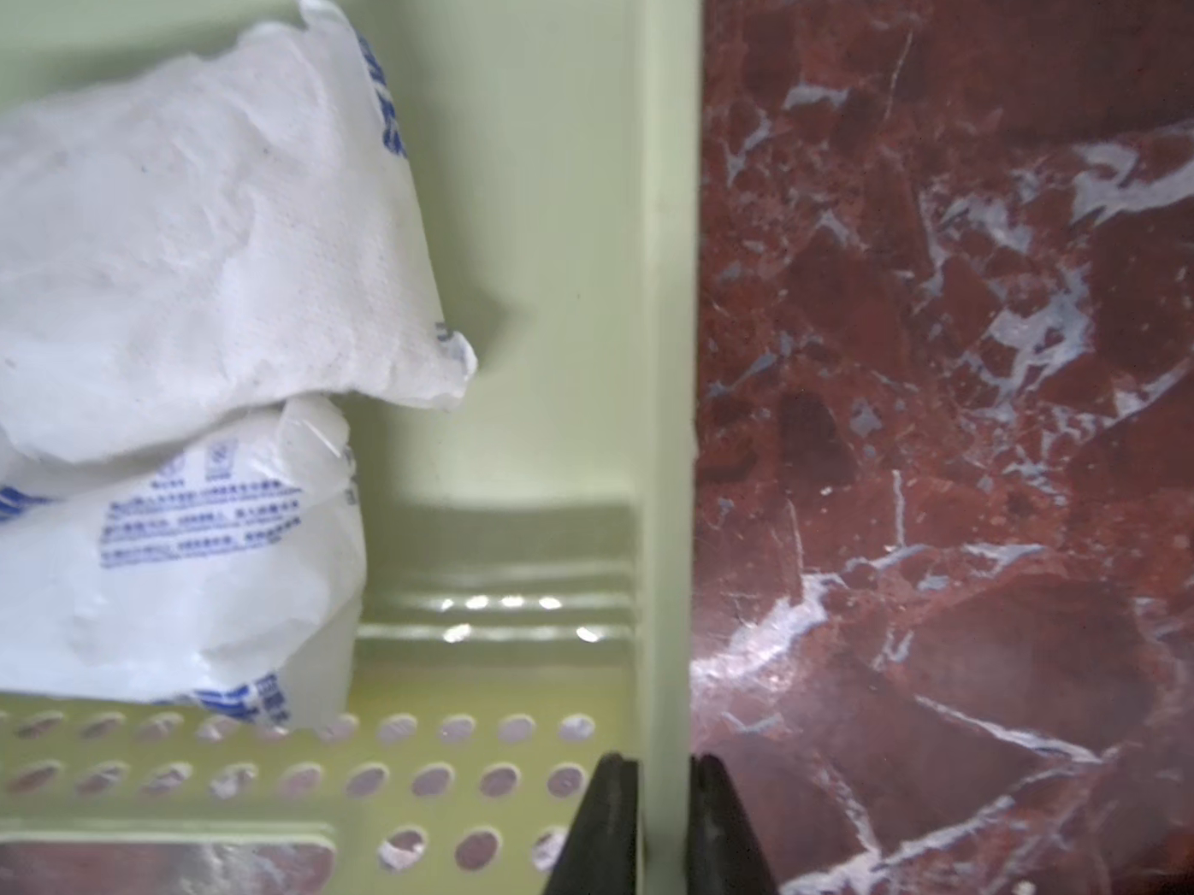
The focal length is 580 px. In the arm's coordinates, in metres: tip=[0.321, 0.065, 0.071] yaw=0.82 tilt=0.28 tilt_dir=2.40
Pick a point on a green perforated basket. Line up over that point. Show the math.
Green perforated basket: pixel (535, 36)
Where the gripper would land: (661, 777)
Error right in the picture ~ -0.029 m
Error up in the picture ~ 0.130 m
Picture right, in the arm's axes = (cos(yaw), sin(yaw)) = (cos(0.82), sin(0.82)) = (0.682, 0.731)
Picture up, in the arm's axes = (-sin(yaw), cos(yaw)) = (-0.731, 0.682)
Move = error right * picture right + error up * picture up = -0.029 * (0.682, 0.731) + 0.130 * (-0.731, 0.682) = (-0.115, 0.067) m
Target = tip + move = (0.321, 0.065) + (-0.115, 0.067) = (0.206, 0.132) m
Length of the move = sqrt((-0.115)**2 + 0.067**2) = 0.133 m
Already lined up (within 0.02 m)? 0.133 >= 0.02, so no
